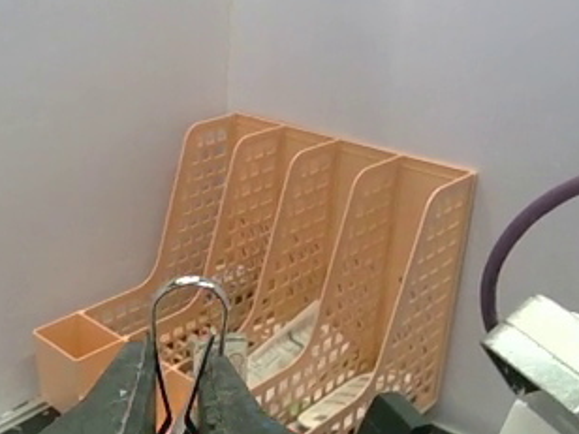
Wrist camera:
Which one is more distant from the lens: pixel (21,77) or pixel (91,427)?
(A) pixel (91,427)
(B) pixel (21,77)
(B)
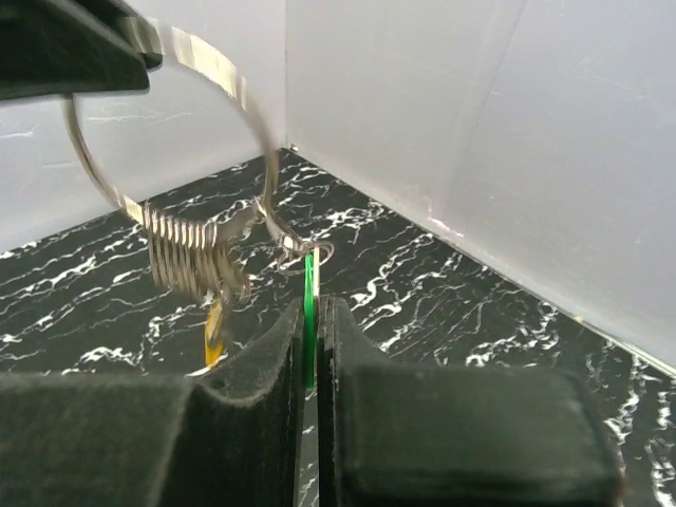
Which one is more distant from the lens: pixel (174,417) or pixel (358,129)?
(A) pixel (358,129)
(B) pixel (174,417)
(A)
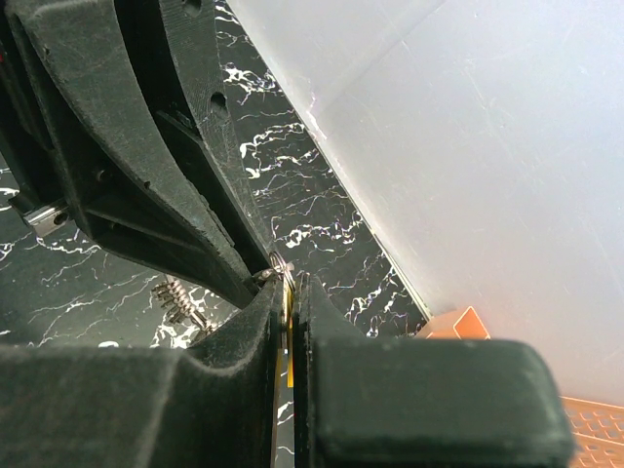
Which one is more distant from the lens: pixel (526,272) or pixel (179,346)?
(A) pixel (526,272)
(B) pixel (179,346)
(A)
